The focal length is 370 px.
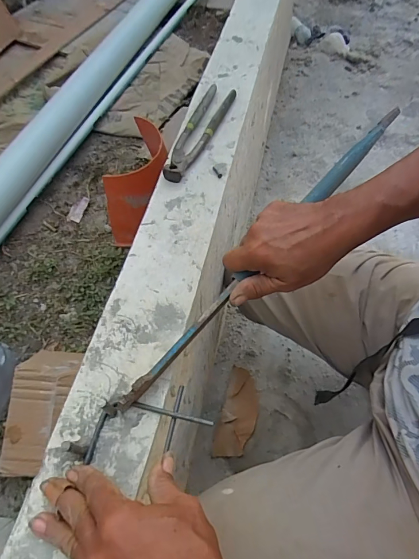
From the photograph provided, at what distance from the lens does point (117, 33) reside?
1112 mm

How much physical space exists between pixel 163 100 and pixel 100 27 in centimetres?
45.6

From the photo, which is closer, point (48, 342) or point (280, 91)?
point (48, 342)

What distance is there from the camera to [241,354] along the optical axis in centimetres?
80.1

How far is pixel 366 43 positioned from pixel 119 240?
1522mm

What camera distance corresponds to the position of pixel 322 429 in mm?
719

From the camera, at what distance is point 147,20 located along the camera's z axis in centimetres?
122.3

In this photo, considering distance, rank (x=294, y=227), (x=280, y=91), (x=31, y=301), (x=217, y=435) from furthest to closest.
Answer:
(x=280, y=91), (x=31, y=301), (x=217, y=435), (x=294, y=227)

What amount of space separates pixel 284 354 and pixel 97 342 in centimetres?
50.1

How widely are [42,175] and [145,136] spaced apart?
11.04 inches

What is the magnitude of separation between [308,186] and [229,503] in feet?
2.940

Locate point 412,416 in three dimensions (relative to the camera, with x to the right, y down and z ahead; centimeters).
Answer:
(21.4, 14.5, 38.8)

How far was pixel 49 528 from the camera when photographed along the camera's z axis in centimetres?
30.7

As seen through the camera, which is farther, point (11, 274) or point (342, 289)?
point (11, 274)

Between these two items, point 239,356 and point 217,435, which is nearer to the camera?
point 217,435

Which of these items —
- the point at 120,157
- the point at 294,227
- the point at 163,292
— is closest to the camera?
the point at 294,227

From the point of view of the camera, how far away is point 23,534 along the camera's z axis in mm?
314

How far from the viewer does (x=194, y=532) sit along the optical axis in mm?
260

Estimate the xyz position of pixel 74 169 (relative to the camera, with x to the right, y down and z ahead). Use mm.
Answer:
(-360, -294, 979)

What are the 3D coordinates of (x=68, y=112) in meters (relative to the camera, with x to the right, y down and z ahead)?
(-0.393, -0.465, 1.021)

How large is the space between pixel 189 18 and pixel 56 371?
126.3cm

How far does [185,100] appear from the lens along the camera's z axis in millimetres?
1030

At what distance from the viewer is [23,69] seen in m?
1.145
